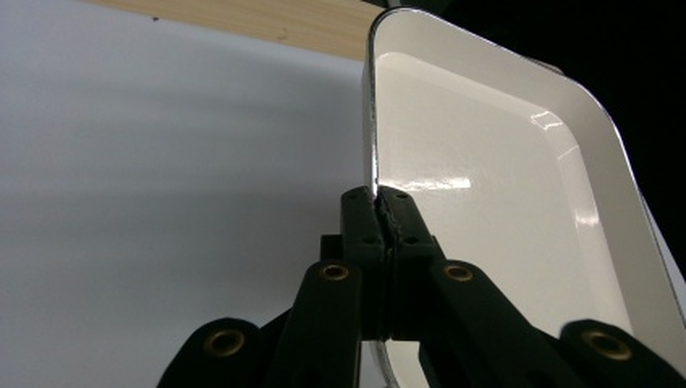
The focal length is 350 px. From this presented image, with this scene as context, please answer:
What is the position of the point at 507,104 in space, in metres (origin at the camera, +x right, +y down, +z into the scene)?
(0.108, -0.058, 0.228)

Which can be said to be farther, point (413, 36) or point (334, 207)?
point (334, 207)

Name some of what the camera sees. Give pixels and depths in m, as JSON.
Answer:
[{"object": "white dish", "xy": [486, 194], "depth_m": 0.196}]

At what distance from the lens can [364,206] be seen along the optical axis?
0.099m

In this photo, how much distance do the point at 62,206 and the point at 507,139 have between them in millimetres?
237

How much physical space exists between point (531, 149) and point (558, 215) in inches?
1.77

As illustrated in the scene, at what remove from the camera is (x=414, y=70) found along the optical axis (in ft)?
0.667

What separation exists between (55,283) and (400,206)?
140 millimetres

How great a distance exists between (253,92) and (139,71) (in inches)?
2.41

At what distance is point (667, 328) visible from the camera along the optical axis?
0.617 feet

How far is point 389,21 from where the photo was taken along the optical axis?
0.178 metres

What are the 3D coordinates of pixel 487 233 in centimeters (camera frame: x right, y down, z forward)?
(7.8, 2.2, 18.7)

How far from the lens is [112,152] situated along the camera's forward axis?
0.542 ft

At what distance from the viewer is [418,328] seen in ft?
0.265

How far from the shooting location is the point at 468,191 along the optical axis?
191mm

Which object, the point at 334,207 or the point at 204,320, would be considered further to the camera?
the point at 334,207

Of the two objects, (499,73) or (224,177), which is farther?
(499,73)

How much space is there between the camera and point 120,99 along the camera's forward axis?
17.5 centimetres
